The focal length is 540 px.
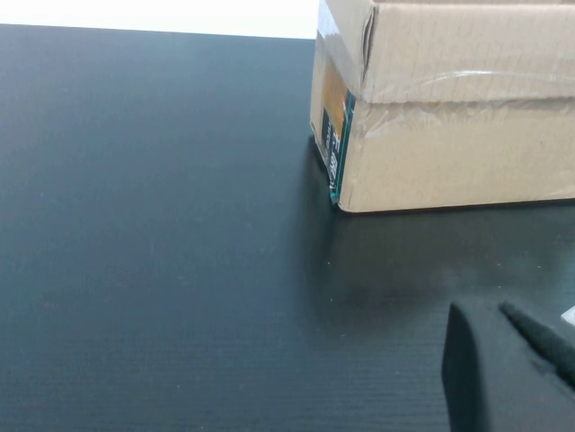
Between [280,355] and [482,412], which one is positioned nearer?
[482,412]

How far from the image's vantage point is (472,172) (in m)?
0.344

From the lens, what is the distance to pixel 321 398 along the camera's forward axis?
0.250 m

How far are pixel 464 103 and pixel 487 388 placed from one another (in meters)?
0.257

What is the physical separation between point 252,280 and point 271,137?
0.151 metres

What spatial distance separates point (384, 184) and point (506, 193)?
8.9 centimetres

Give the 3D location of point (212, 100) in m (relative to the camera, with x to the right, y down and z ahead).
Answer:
(-0.061, -0.105, 0.462)

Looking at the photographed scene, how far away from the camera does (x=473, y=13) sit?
26.5 cm

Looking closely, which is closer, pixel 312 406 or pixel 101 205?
pixel 312 406

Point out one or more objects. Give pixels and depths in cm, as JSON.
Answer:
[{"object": "table", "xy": [161, 225], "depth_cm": 33.8}, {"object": "cardboard box", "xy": [449, 116], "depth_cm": 31.1}]

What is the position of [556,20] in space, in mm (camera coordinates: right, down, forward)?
(139, -103, 278)

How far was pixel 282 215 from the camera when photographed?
0.348 metres

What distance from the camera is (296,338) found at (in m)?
0.275

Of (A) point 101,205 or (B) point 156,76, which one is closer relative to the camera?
(A) point 101,205

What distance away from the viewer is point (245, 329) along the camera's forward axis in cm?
27.8

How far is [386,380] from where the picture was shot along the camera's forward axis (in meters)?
0.259

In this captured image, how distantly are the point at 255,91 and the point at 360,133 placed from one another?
0.639 feet

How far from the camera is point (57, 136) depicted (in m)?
0.412
